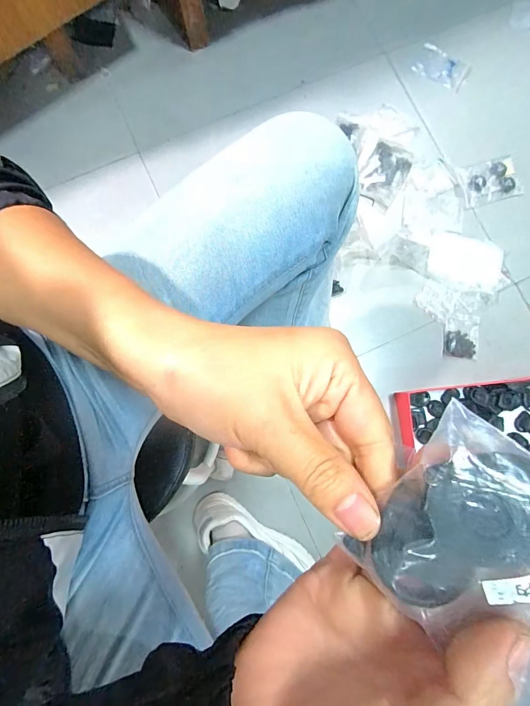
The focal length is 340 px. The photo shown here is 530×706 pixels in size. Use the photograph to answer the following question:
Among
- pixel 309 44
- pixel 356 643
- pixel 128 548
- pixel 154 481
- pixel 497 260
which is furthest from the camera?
pixel 309 44

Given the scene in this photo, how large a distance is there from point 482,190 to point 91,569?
0.91 m

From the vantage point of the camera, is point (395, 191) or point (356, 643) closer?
point (356, 643)

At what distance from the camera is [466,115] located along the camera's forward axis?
0.78m

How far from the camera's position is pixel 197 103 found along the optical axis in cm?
74.1

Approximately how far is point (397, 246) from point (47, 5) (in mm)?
723

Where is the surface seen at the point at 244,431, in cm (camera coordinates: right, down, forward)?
(-0.7, 2.7, 11.8)

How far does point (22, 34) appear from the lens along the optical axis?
568mm

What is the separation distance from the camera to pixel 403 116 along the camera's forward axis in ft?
2.46

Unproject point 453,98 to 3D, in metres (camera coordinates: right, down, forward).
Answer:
(0.427, -0.577, 0.770)

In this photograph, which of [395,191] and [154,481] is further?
[395,191]

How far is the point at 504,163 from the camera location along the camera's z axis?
0.72 metres

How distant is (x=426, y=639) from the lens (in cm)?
11.3

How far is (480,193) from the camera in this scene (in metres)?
0.71

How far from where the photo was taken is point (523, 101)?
783mm

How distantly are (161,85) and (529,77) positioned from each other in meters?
0.84

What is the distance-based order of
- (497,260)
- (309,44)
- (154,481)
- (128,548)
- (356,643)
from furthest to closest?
(309,44) → (497,260) → (154,481) → (128,548) → (356,643)

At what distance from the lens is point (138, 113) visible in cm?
73.5

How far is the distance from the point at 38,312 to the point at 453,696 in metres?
0.21

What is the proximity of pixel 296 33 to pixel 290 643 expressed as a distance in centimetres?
105.7

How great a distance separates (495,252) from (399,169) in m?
0.26

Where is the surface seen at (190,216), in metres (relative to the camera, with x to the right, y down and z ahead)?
(-0.064, -0.118, 0.295)

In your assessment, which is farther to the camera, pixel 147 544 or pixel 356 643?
pixel 147 544
